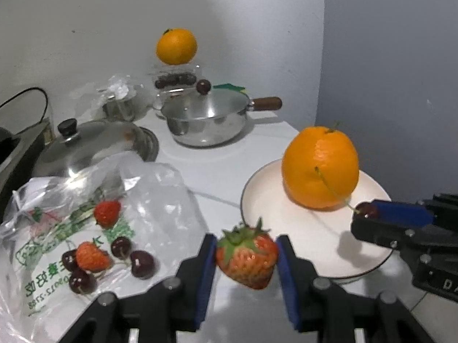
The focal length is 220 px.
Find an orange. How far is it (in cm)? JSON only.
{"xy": [319, 168], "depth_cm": 21.5}
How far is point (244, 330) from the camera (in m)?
0.165
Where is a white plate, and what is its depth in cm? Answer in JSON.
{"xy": [264, 195], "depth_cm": 27.3}
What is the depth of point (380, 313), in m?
0.057
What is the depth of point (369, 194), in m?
0.263
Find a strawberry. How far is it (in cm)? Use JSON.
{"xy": [247, 261], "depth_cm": 10.0}
